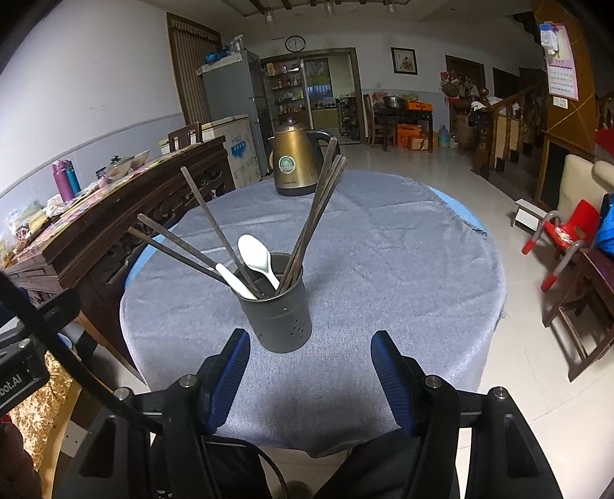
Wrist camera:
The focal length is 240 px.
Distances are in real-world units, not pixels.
Query: Length of the straight line joining the point at (302, 191) and the point at (281, 459)? No need to be exact.
Result: The estimated distance from the point at (281, 459) to the point at (302, 191) is 85 cm.
Query: The point at (281, 459) farther than the point at (359, 258) by? No need to be exact.
Result: The extra depth of the point at (281, 459) over the point at (359, 258) is 14 cm.
Query: Which is at a greater distance from the camera, the point at (302, 191) or the point at (328, 271)?
Result: Of the point at (302, 191) and the point at (328, 271), the one with the larger depth is the point at (302, 191).
